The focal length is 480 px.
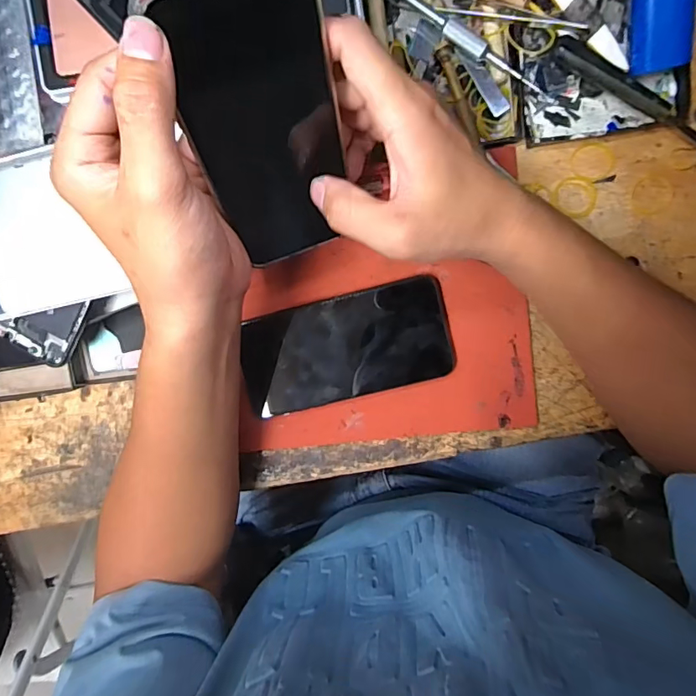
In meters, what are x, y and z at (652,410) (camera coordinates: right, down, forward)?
(0.183, 0.037, 0.287)

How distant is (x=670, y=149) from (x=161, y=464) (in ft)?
1.306

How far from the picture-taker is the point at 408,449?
37.0 cm

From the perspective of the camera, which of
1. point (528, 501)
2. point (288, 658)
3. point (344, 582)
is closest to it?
point (288, 658)

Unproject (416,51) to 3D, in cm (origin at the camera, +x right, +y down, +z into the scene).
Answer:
(4.8, -20.8, 33.6)

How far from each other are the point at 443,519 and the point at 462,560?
0.191 feet

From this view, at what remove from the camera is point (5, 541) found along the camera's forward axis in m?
0.724

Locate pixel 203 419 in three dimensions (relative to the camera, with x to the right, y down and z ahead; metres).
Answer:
(-0.087, 0.043, 0.287)

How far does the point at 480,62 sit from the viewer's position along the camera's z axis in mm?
326

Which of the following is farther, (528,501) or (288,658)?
(528,501)

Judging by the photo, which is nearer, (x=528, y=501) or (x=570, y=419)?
(x=570, y=419)

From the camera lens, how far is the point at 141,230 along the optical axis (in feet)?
0.676

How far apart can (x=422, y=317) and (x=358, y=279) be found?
0.182 feet

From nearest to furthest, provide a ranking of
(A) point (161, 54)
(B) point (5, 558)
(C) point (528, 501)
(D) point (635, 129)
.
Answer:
(A) point (161, 54) < (D) point (635, 129) < (C) point (528, 501) < (B) point (5, 558)

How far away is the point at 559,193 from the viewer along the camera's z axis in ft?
1.117

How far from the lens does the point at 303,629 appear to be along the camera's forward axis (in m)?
0.323

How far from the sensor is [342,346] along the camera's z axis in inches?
13.89

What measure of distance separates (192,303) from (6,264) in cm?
33.7

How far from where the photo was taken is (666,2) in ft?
0.929

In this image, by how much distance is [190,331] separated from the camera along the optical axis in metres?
0.242

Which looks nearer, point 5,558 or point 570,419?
point 570,419

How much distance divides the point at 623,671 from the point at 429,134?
0.263m

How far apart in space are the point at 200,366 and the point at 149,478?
0.093m
